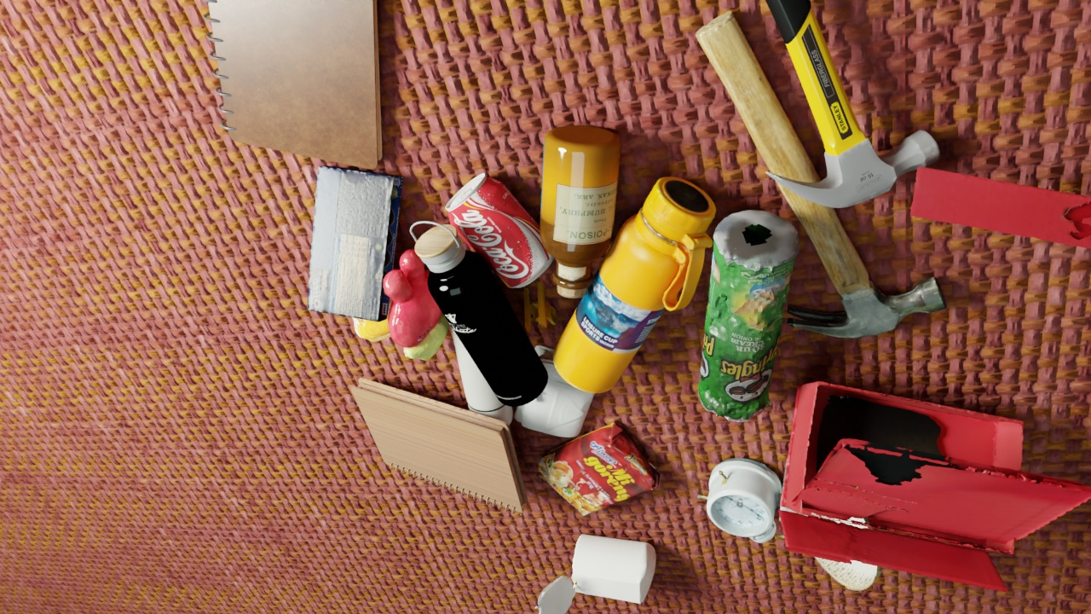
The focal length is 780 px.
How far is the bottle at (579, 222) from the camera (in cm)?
71.7
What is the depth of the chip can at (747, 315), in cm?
72.9
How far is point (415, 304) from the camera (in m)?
0.802
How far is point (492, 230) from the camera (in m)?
0.729
